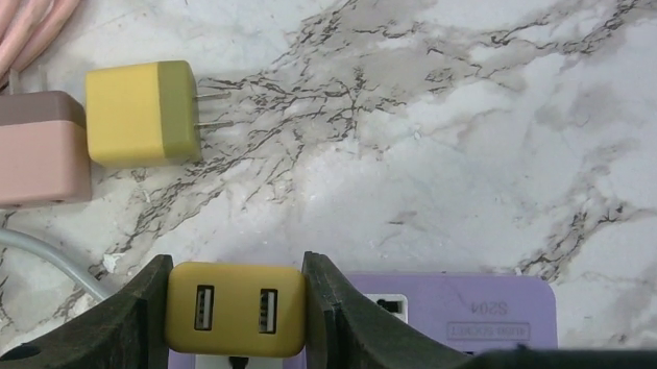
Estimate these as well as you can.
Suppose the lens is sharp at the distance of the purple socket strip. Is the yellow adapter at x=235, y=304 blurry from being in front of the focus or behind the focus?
In front of the focus
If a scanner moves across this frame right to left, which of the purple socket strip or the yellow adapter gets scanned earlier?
The purple socket strip
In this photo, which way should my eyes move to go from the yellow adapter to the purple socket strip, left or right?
Right
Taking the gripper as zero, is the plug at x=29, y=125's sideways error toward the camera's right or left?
Left
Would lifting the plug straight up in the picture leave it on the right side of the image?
No
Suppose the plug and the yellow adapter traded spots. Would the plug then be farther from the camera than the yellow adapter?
No
